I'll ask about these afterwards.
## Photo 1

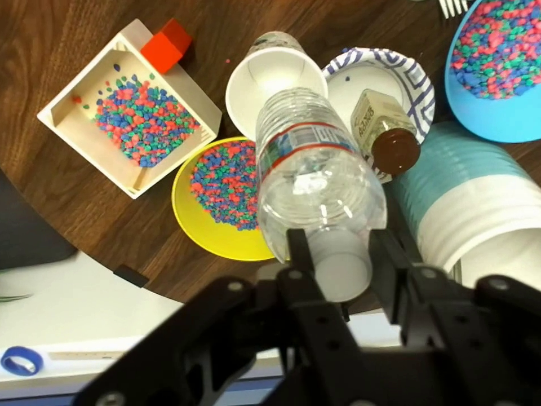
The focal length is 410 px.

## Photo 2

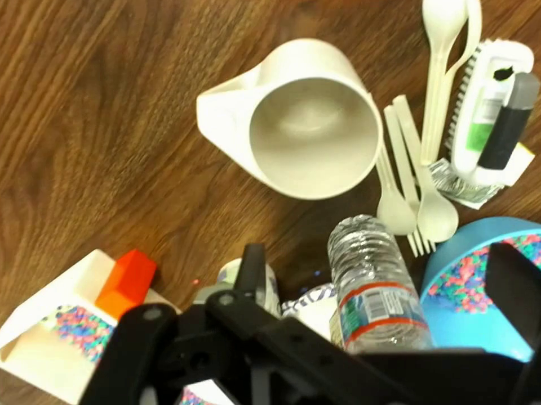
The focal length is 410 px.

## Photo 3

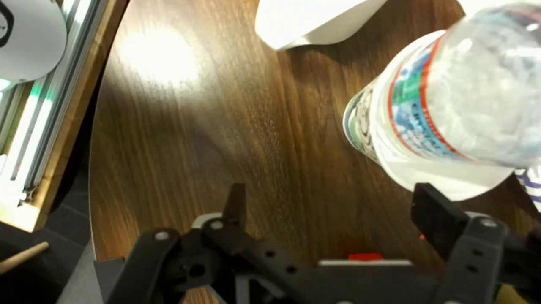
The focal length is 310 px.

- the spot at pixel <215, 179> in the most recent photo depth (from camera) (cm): 28.1
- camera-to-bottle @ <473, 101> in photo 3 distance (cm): 10.9
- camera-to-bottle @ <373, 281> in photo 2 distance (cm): 29.7
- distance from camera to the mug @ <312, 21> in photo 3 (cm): 17.9
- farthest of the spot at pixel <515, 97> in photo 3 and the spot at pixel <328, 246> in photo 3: spot at pixel <328, 246> in photo 3
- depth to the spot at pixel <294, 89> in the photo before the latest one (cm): 32.5
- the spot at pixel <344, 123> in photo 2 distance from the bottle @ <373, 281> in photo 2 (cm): 12.3
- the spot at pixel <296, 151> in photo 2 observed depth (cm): 30.7
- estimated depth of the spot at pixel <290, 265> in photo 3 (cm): 8.6
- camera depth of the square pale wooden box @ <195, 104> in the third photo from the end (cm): 43.5
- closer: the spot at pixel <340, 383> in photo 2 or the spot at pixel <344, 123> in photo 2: spot at pixel <340, 383> in photo 2
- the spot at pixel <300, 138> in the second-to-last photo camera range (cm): 32.9
